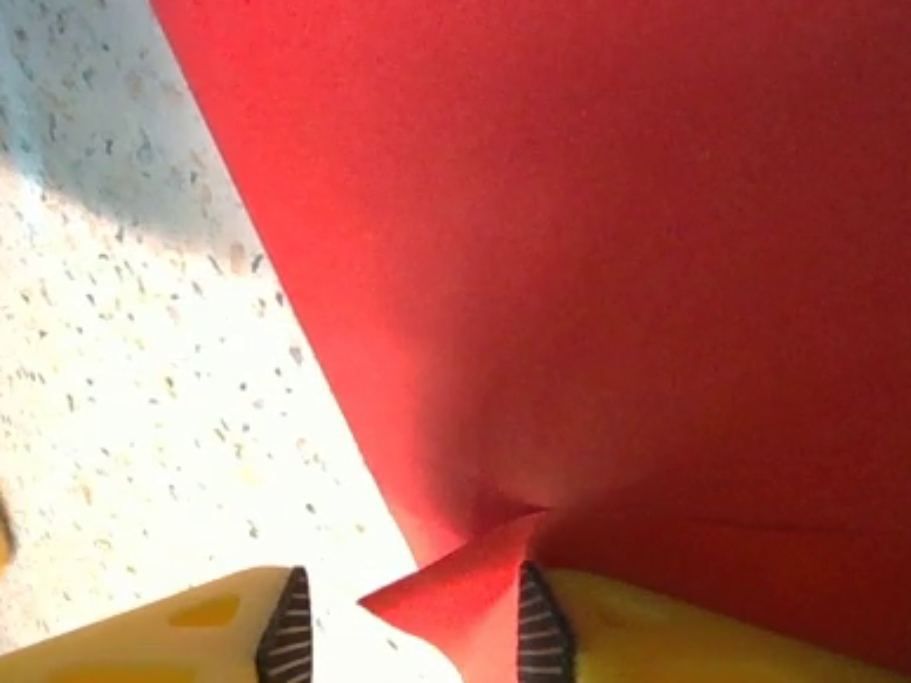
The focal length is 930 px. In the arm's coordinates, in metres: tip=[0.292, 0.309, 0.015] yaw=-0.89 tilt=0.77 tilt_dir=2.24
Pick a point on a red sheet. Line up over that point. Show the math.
Red sheet: at (669, 60)
Spot straight below the gripper: (432, 599)
Offset right in the picture ≈ 0.018 m
Offset up in the picture ≈ 0.057 m
Picture right, in the arm's axes = (cos(yaw), sin(yaw)) = (cos(-0.89), sin(-0.89)) = (0.629, -0.777)
Picture up, in the arm's axes = (-sin(yaw), cos(yaw)) = (0.777, 0.629)
Move = offset right × picture right + offset up × picture up = 0.018 × (0.629, -0.777) + 0.057 × (0.777, 0.629) = (0.056, 0.022) m
Goal = tip + move = (0.292, 0.309) + (0.056, 0.022) = (0.348, 0.331) m
Distance to move = √(0.056² + 0.022²) = 0.060 m
Lined up to begin with (within 0.02 m)? 0.060 ≥ 0.02, so no
